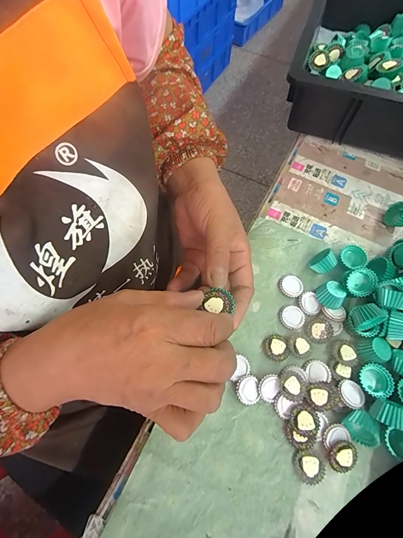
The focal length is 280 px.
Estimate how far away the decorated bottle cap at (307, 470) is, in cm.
25.9
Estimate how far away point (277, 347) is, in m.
0.299
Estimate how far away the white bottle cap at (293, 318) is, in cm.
31.6
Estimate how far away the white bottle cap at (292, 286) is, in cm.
33.1
